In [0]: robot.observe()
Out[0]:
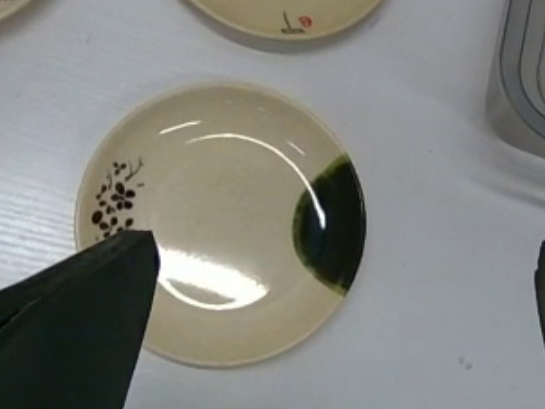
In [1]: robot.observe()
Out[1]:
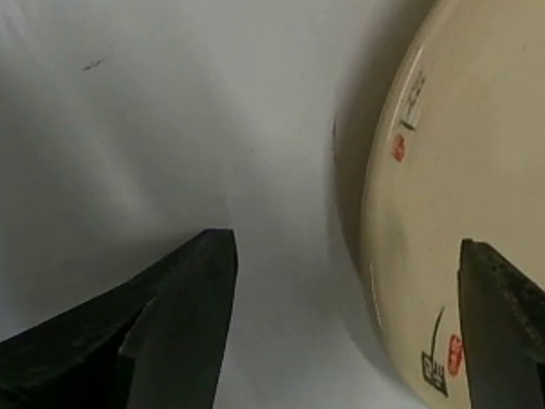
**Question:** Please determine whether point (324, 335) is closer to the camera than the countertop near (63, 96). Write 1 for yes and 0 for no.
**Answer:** 0

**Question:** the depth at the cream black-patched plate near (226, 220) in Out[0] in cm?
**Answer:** roughly 39.8 centimeters

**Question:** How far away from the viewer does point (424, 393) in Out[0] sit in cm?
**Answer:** roughly 39.4 centimeters

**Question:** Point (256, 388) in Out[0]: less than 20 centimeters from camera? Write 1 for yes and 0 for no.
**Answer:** 0

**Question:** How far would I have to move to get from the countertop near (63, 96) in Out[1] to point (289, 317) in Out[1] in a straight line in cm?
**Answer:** roughly 7.4 centimeters

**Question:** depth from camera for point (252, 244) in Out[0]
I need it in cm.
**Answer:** roughly 39.7 centimeters

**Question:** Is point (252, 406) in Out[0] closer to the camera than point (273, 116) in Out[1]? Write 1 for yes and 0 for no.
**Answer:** 0

